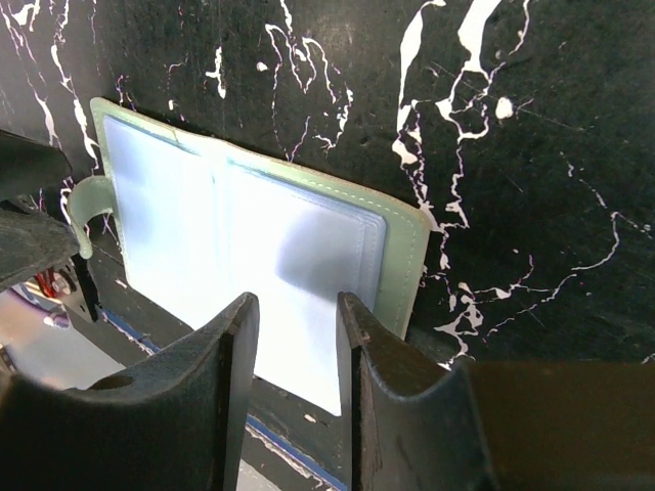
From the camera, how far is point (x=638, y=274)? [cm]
roughly 10.3 cm

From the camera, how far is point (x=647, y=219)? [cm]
roughly 9.7 cm

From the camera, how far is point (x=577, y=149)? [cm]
roughly 9.8 cm

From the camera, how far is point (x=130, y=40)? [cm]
roughly 16.2 cm

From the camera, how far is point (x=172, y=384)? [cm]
roughly 7.2 cm

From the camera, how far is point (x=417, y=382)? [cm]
roughly 7.4 cm

